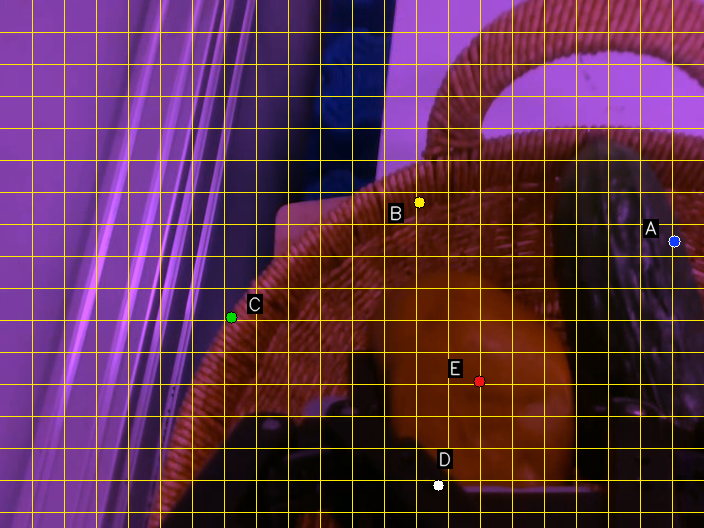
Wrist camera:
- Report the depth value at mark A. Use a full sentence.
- Looking through the camera, mark A is about 19.4 centimetres away.
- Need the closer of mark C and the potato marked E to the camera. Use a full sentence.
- Of mark C and the potato marked E, the camera is closer to the potato marked E.
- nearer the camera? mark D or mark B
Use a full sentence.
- Of mark D and mark B, the shallower in depth is mark D.
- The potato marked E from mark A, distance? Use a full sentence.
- Going straight from the potato marked E to mark A covers 8.6 centimetres.
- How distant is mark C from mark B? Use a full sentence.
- Mark B and mark C sit about 8.0 centimetres from each other.
